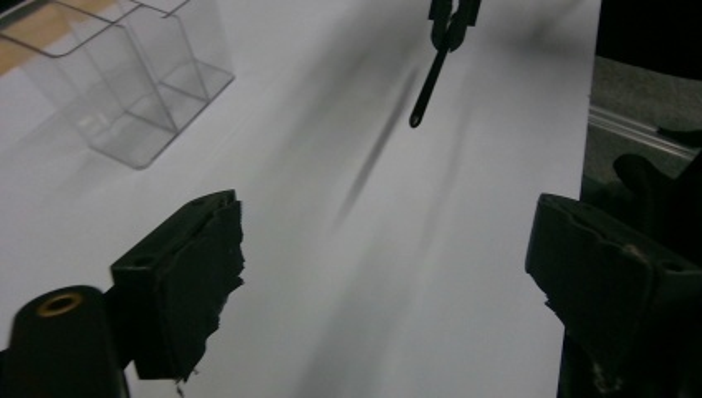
Depth reading at point x=138, y=304?
Options: 188 millimeters | 109 millimeters | 64 millimeters
=> 64 millimeters
Does the camera see point x=600, y=128 from a shorter distance than point x=351, y=126?
Options: No | Yes
=> No
Which of point x=500, y=359 and point x=209, y=160 is at the greater distance from the camera?
Options: point x=209, y=160 | point x=500, y=359
=> point x=209, y=160
